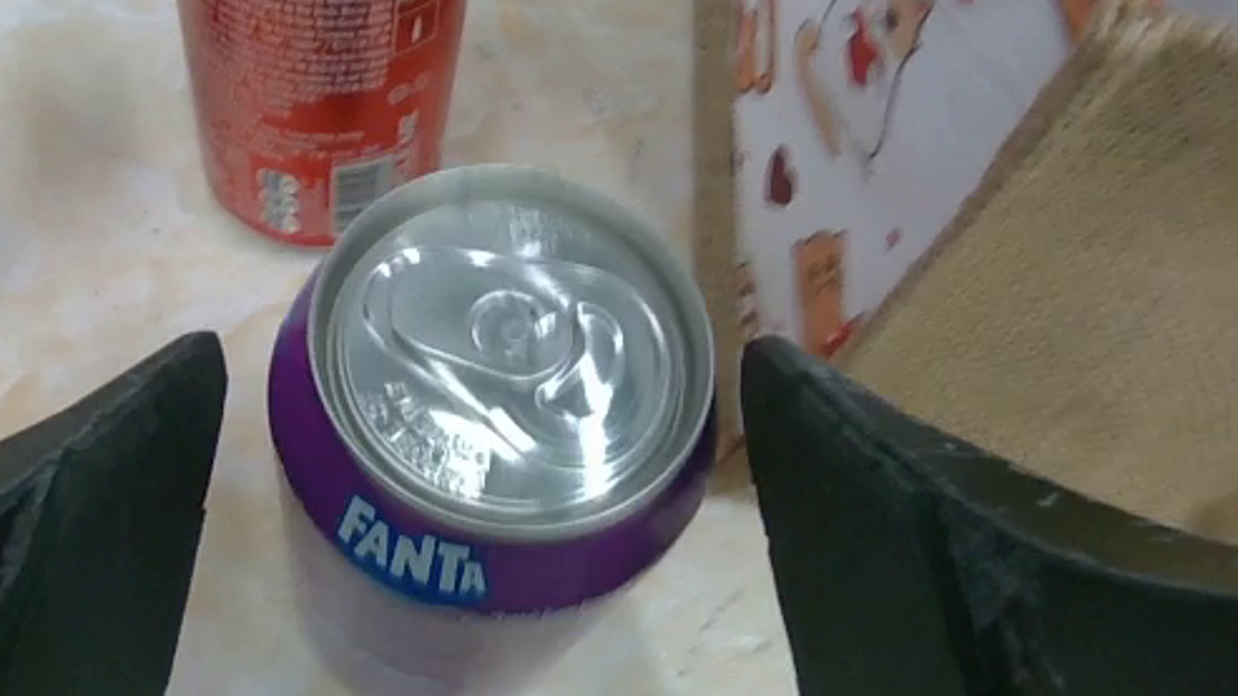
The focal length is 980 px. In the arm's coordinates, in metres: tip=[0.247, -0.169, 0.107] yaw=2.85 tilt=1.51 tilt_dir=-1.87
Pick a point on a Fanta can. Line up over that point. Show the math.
Fanta can: pixel (498, 435)
Where the gripper would land: (483, 361)
Gap right in the picture ≈ 0.000 m
Gap up in the picture ≈ -0.023 m
Picture right, in the arm's axes = (cos(yaw), sin(yaw)) = (cos(2.85), sin(2.85)) = (-0.958, 0.287)
Picture up, in the arm's axes = (-sin(yaw), cos(yaw)) = (-0.287, -0.958)
Move = gap right × picture right + gap up × picture up = 0.000 × (-0.958, 0.287) + (-0.023) × (-0.287, -0.958) = (0.007, 0.022) m
Target = tip + move = (0.247, -0.169) + (0.007, 0.022) = (0.254, -0.147) m
Length of the move = √(0.007² + 0.022²) = 0.023 m
Lined up already (within 0.02 m)? 0.023 ≥ 0.02, so no
